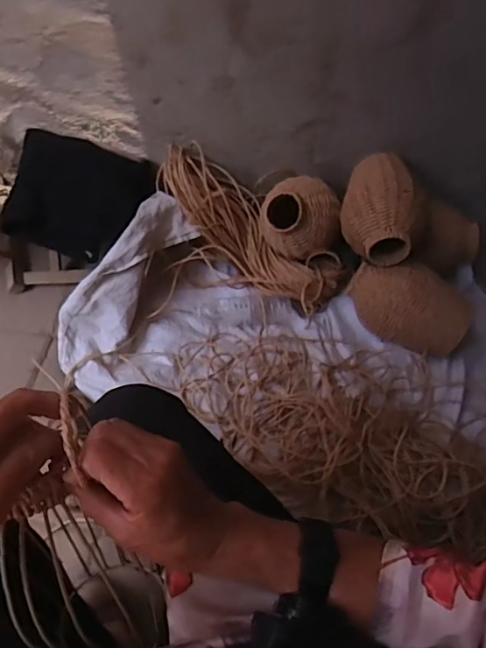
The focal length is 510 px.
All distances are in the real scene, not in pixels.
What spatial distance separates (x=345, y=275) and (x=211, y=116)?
0.487 metres

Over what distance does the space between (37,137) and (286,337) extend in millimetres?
703

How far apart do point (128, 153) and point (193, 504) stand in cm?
112.2

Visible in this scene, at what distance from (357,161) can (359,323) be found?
406 mm

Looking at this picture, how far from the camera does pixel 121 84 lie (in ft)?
3.802

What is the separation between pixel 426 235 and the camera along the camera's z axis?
46.57 inches

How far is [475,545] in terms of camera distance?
908 mm

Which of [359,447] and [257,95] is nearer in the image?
[359,447]

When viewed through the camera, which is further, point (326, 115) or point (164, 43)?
point (326, 115)

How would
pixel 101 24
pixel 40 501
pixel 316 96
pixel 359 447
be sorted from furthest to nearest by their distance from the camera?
pixel 316 96 > pixel 101 24 > pixel 359 447 > pixel 40 501

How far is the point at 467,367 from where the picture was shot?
1245 mm

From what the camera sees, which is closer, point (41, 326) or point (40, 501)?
point (40, 501)

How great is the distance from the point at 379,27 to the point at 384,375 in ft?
2.340

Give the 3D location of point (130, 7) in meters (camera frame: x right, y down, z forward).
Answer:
(-0.226, -0.628, 1.049)

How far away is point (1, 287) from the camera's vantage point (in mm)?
1228

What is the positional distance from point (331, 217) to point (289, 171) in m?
0.197

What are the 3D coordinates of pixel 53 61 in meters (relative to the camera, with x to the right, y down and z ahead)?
(-0.417, -0.574, 1.136)

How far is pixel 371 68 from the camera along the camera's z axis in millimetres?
1133

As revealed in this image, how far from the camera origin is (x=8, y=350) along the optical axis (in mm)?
1089

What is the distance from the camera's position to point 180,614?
0.410m

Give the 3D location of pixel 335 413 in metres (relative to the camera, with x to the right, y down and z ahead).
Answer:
(0.178, 0.174, 0.979)

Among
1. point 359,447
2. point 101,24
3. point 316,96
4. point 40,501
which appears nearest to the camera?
point 40,501

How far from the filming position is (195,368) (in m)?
1.108
